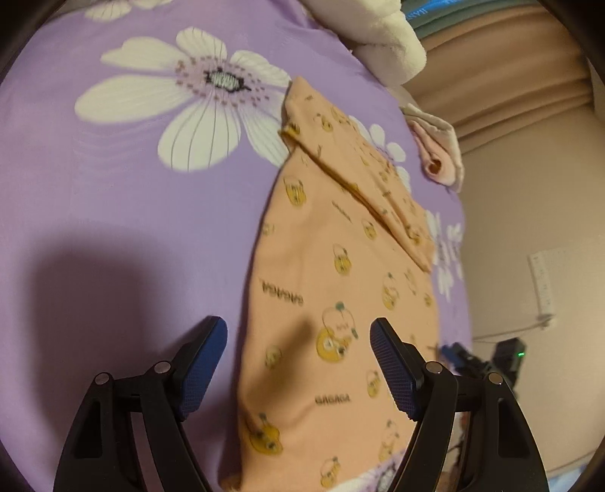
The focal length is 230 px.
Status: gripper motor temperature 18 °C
Input: What is the distance between the camera and the point at (363, 167)? Tell me briefly.
Output: Close to 282 mm.
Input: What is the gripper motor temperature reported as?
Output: 18 °C
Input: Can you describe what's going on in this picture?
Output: A two-fingered gripper is held open over a peach garment with a yellow cartoon print, which lies partly folded on a purple floral sheet. Other soft fabric items sit near the top, and a pale wall with a power strip and tan curtains is off to the right.
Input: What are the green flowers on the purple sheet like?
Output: The flowers are white, not green.
Input: depth check: the peach shirt at (333, 303) vs the purple bed sheet at (114, 235), which is farther
Tell me briefly.
Output: Probably the peach shirt.
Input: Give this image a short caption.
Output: Open gripper above a cartoon-print garment
Input: By how much does the camera's distance to the pink cloth at (439, 151) exceed its distance to point (283, 456)? Tell me briefly.
Output: Estimated 431 mm.
